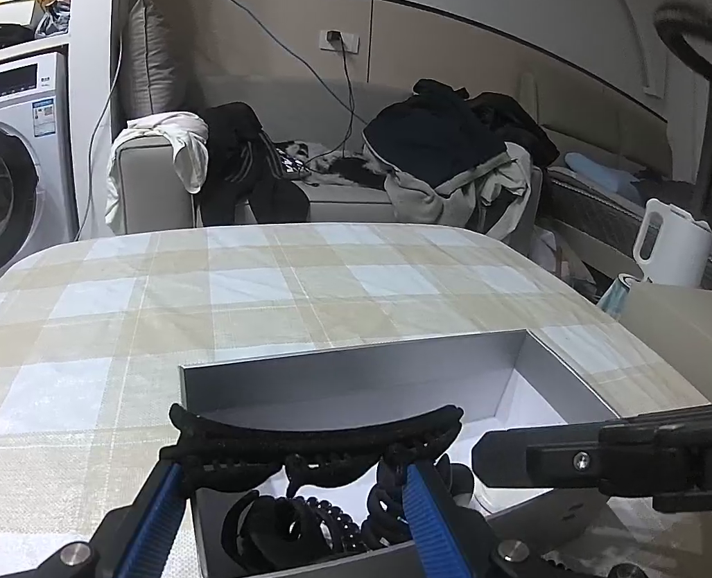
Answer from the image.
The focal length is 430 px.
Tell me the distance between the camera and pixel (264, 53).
The depth at pixel (264, 53) is 60.5in.

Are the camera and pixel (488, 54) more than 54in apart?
yes

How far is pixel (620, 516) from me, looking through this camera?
Pixel (620, 516) is at a depth of 7.1in.

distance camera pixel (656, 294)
Seen from the camera, pixel (656, 294) lies at a depth of 15.9in.

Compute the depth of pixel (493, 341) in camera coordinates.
The z-distance from the camera to pixel (493, 341) is 8.5in.

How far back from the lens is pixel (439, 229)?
The camera is separated from pixel (439, 229) by 25.1in.

